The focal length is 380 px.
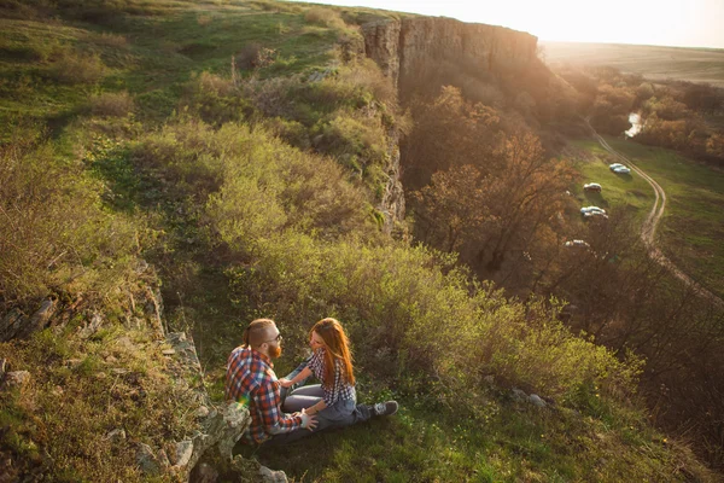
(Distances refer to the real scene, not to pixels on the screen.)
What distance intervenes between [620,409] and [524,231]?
2047cm

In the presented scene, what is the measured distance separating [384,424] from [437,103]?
93.6 ft

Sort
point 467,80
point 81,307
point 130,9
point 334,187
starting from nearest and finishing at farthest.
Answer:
1. point 81,307
2. point 334,187
3. point 130,9
4. point 467,80

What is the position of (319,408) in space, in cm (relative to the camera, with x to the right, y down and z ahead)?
(-50, 196, 449)

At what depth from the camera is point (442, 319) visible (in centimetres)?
637

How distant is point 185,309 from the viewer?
5.95m

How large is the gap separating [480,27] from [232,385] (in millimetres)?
54171

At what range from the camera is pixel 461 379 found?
6.13 m

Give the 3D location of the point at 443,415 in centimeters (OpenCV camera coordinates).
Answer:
(117, 251, 551)

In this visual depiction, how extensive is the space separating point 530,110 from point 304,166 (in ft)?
166

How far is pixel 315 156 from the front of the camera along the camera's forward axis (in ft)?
37.5

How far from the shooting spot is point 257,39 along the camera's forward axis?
21.2 meters

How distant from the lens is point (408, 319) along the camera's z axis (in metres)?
6.46

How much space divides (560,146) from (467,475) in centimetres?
5244

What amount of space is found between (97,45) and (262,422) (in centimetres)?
1851

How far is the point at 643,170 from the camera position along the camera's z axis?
48469 millimetres

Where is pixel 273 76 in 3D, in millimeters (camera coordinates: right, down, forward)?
(-3767, -6997, 16234)

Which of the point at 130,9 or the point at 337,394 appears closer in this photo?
the point at 337,394

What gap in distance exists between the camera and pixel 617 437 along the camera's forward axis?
6.17m

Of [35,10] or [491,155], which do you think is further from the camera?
[491,155]

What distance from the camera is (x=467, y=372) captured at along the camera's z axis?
6406 mm

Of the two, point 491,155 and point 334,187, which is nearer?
point 334,187

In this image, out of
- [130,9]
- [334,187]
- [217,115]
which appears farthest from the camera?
[130,9]
